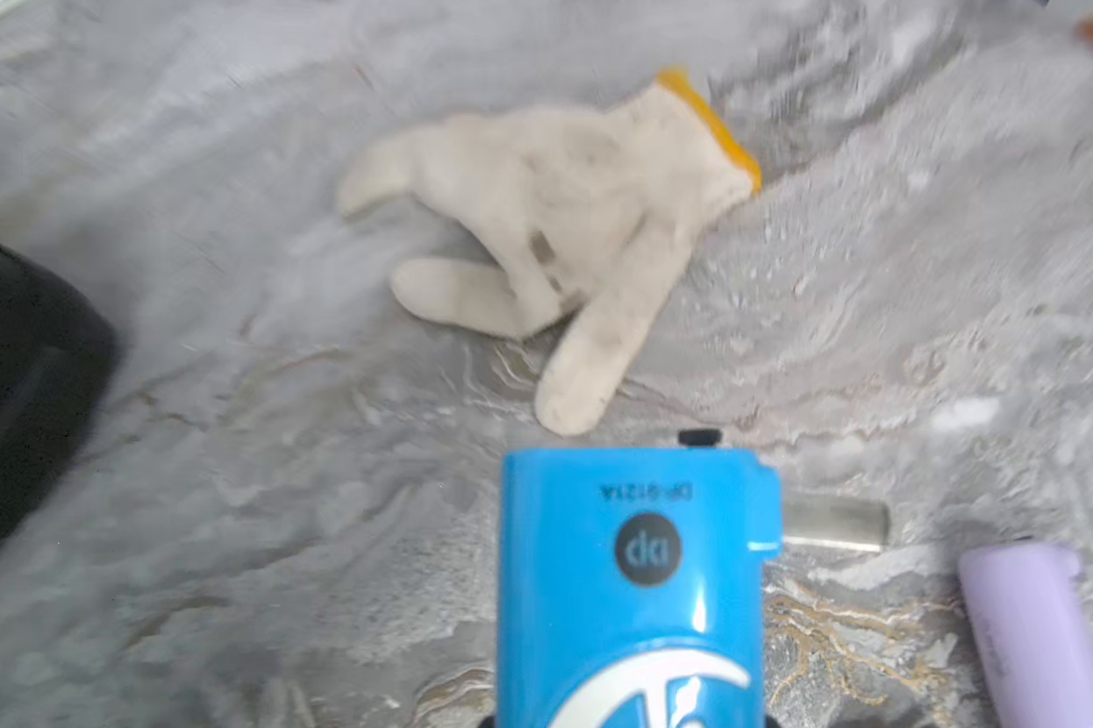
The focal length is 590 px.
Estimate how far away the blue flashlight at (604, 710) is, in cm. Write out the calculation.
True size: about 3.0 cm
Opposite edges: (498, 708), (763, 714)
Apparent size = sqrt((763 - 498)^2 + (714 - 708)^2) = 265 px
Distance from the camera = focal length * true size / apparent size = 590 * 3.0 / 265 = 6.7 cm
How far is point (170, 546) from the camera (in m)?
0.230
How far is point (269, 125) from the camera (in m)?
0.274
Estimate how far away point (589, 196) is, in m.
0.248
